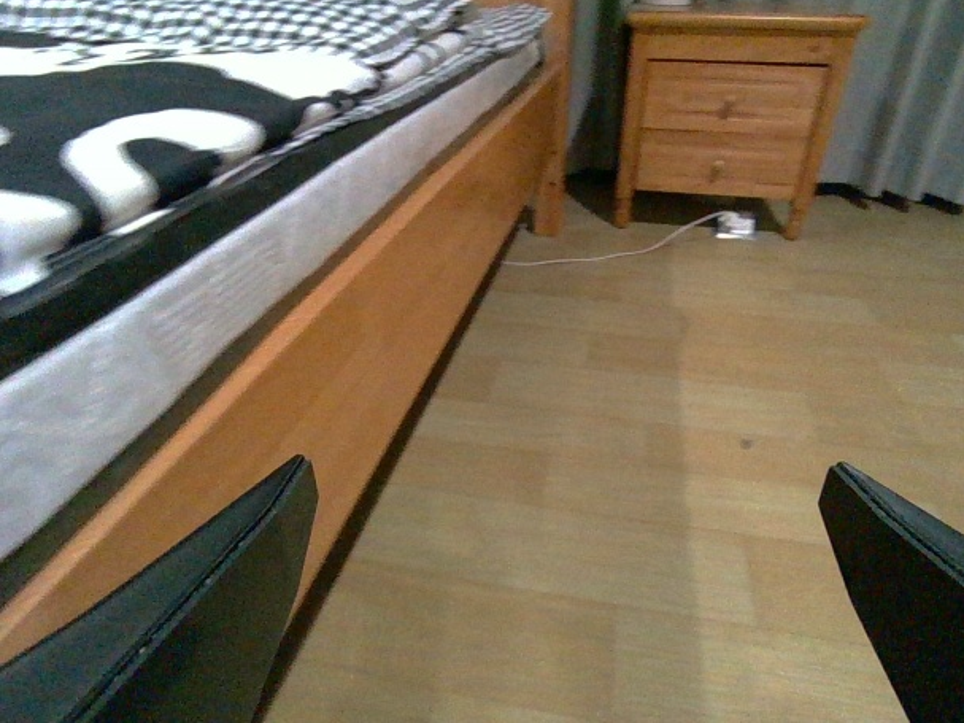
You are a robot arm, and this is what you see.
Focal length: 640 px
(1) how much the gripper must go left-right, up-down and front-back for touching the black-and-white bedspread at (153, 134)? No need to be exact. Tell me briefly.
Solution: Should be 20 cm left, 0 cm up and 28 cm forward.
